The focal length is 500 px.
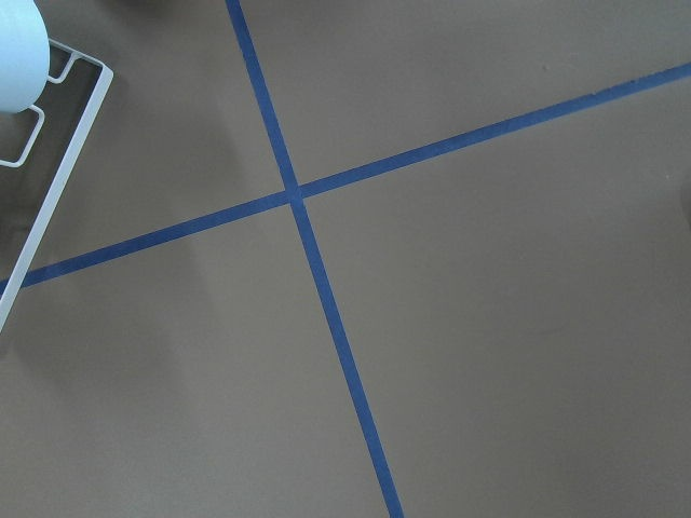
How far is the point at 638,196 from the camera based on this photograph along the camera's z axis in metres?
0.372

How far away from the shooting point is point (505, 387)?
1.212 feet

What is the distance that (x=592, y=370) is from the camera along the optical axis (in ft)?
1.216

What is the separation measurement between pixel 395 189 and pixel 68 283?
0.248 m

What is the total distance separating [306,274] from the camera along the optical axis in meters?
0.368

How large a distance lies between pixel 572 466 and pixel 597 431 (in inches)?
1.26

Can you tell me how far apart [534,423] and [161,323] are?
0.929 ft

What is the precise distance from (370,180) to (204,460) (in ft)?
0.779

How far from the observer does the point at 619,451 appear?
14.58 inches

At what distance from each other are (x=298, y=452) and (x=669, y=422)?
27.6 cm

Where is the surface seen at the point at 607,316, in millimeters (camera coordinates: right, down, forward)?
(193, 41, 371)

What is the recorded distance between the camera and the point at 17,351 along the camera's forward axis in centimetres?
36.3

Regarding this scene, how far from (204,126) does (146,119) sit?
1.69 inches

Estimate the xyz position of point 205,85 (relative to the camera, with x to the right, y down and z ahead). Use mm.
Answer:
(-103, -129, 368)

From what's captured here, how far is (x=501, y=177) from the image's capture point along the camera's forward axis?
371mm

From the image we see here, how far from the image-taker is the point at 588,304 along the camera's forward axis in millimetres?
371

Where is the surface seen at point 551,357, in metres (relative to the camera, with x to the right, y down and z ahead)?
(0.151, 0.071, 0.370)

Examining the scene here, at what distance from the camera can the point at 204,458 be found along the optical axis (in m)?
0.365
